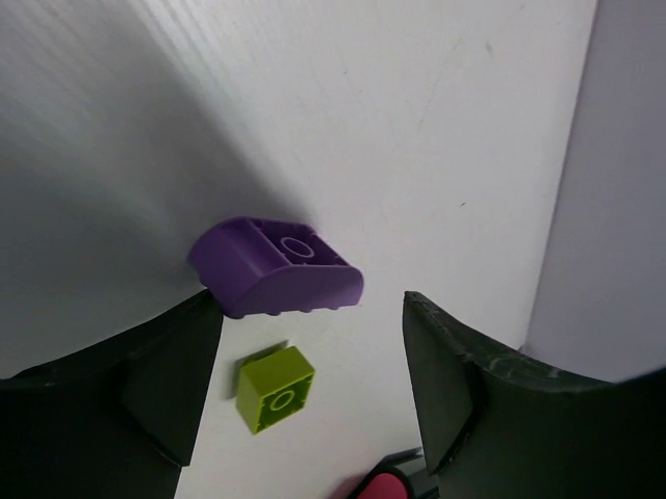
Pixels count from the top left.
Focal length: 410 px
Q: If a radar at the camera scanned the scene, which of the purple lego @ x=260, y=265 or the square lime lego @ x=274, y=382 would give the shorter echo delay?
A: the purple lego
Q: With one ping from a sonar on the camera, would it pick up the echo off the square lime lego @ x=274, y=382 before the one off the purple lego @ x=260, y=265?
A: no
